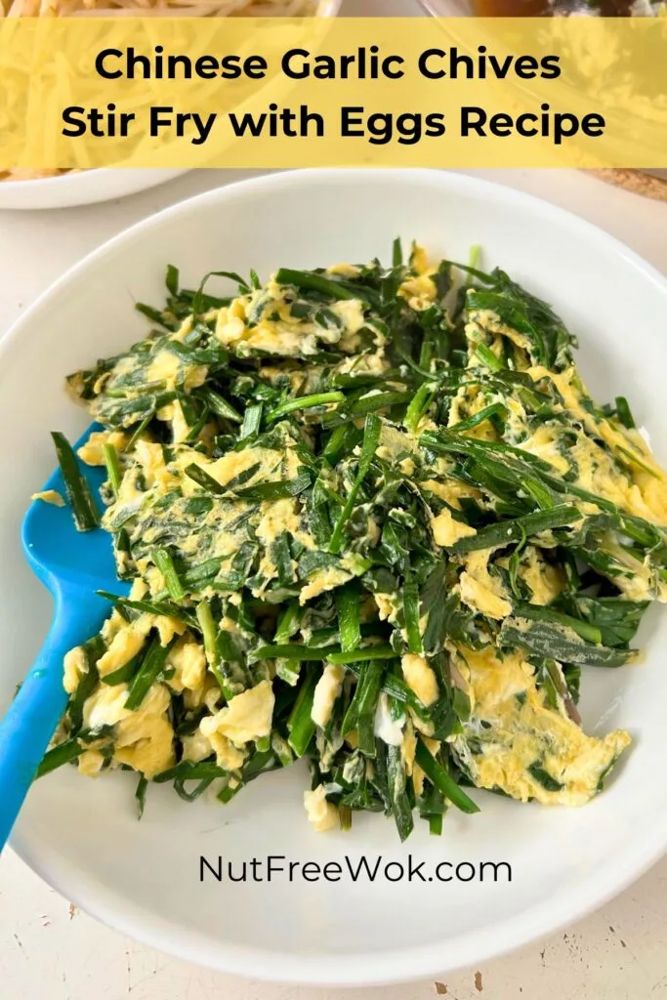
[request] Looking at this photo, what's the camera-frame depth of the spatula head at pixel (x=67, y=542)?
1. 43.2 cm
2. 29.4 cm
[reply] 1
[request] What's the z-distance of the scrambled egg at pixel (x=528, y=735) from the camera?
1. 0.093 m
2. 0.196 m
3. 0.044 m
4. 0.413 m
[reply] 4
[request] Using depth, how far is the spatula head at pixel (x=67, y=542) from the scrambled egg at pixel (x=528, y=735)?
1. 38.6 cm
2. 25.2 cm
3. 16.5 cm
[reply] 3
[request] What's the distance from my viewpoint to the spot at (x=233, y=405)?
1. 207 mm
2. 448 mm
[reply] 2
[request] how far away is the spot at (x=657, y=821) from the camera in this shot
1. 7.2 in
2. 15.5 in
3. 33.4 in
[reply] 2
